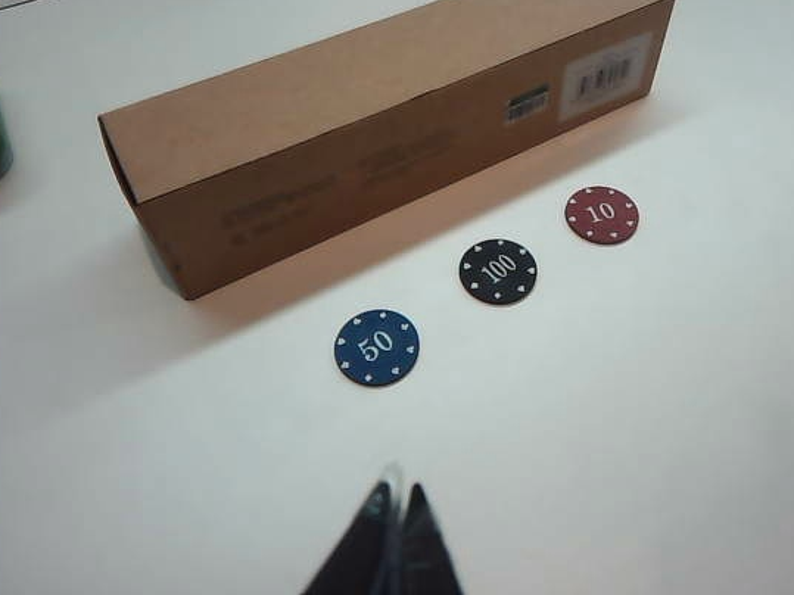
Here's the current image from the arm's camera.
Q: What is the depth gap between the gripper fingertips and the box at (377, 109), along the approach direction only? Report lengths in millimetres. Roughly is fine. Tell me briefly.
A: About 228 mm, forward only.
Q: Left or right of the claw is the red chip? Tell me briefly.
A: Right, no doubt.
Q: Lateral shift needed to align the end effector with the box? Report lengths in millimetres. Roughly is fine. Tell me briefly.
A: That's 31 mm to the left.
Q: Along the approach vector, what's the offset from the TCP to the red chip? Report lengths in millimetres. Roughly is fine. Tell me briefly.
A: Around 251 mm to go.
